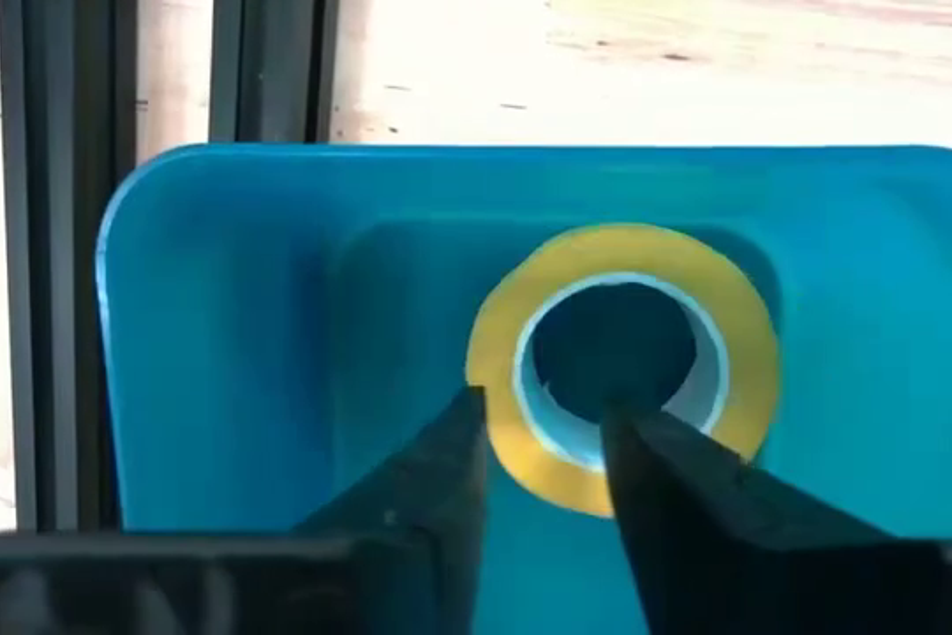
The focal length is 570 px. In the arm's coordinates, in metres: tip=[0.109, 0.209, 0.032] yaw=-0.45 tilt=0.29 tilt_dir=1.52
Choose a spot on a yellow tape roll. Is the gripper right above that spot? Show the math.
Yellow tape roll: pixel (630, 265)
Going straight down, the gripper lands at: (544, 409)
Gap right in the picture ≈ 0.017 m
Gap up in the picture ≈ 0.030 m
Picture right, in the arm's axes = (cos(yaw), sin(yaw)) = (cos(-0.45), sin(-0.45)) = (0.900, -0.435)
Picture up, in the arm's axes = (-sin(yaw), cos(yaw)) = (0.435, 0.900)
Move = gap right × picture right + gap up × picture up = 0.017 × (0.900, -0.435) + 0.030 × (0.435, 0.900) = (0.028, 0.020) m
Goal = tip + move = (0.109, 0.209) + (0.028, 0.020) = (0.137, 0.229) m
Length of the move = √(0.028² + 0.020²) = 0.034 m
Lined up (within 0.02 m)? 0.034 ≥ 0.02, so no
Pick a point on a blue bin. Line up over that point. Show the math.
Blue bin: pixel (224, 318)
Going straight down, the gripper lands at: (544, 409)
Gap right in the picture ≈ -0.062 m
Gap up in the picture ≈ 0.020 m
Picture right, in the arm's axes = (cos(yaw), sin(yaw)) = (cos(-0.45), sin(-0.45)) = (0.900, -0.435)
Picture up, in the arm's axes = (-sin(yaw), cos(yaw)) = (0.435, 0.900)
Move = gap right × picture right + gap up × picture up = -0.062 × (0.900, -0.435) + 0.020 × (0.435, 0.900) = (-0.047, 0.045) m
Goal = tip + move = (0.109, 0.209) + (-0.047, 0.045) = (0.062, 0.254) m
Length of the move = √((-0.047)² + 0.045²) = 0.065 m
Lined up already (within 0.02 m)? 0.065 ≥ 0.02, so no
